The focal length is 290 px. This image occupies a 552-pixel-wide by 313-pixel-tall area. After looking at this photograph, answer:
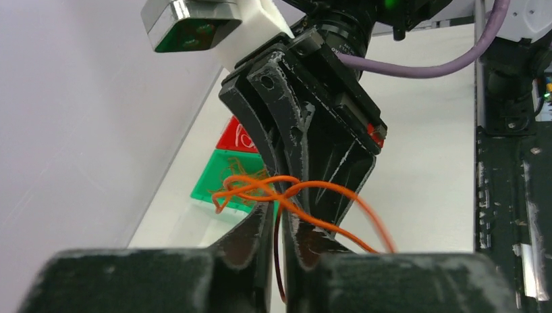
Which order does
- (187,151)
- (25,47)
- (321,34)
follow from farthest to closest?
(187,151)
(25,47)
(321,34)

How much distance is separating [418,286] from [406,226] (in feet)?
1.638

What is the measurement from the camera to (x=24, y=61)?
54.4cm

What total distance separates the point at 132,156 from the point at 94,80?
0.193 meters

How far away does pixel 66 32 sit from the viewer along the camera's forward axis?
1.966 feet

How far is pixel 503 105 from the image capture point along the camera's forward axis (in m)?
0.508

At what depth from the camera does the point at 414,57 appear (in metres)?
0.666

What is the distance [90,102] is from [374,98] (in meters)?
0.627

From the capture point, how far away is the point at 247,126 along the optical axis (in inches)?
7.48

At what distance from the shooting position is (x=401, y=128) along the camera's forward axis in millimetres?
579

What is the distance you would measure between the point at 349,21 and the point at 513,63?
386mm

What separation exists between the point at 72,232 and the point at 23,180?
0.142 metres

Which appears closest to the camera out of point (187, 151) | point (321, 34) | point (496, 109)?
point (321, 34)

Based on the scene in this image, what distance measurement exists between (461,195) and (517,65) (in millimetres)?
213

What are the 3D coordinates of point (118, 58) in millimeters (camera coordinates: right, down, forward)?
(-372, -231, 694)

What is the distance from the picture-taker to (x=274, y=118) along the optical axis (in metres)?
0.169

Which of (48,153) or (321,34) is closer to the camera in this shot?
(321,34)

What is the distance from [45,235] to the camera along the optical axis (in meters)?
0.578

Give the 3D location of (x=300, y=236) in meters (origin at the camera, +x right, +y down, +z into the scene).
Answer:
(0.007, 0.024, 0.086)

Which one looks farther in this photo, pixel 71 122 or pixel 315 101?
pixel 71 122

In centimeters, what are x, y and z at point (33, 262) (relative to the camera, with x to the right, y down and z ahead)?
(-46.5, 20.3, 56.2)

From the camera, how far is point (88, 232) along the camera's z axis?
0.647 m

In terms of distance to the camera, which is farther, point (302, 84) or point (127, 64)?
point (127, 64)
